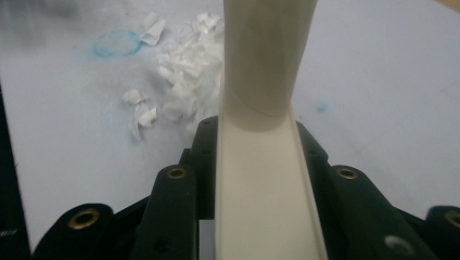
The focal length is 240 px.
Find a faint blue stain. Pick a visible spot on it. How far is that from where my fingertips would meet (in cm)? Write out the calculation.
Where the fingertips would meet: pixel (248, 143), depth ≈ 11.2 cm
Faint blue stain: pixel (118, 43), depth ≈ 24.0 cm
Forward = object depth - fingertip depth = 24.0 - 11.2 = 12.8 cm
Right of the fingertips ≈ -12.2 cm
Down from the fingertips ≈ -9.4 cm
Distance = sqrt(forward^2 + right^2 + down^2) = sqrt(12.8^2 + (-12.2)^2 + (-9.4)^2) = 20.0 cm
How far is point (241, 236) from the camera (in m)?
0.062
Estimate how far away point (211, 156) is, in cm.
8.4
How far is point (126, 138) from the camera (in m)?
0.180
